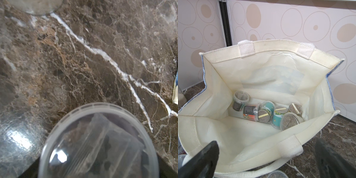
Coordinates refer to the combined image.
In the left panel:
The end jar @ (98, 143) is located 0.039 meters from the end effector's fingertips.
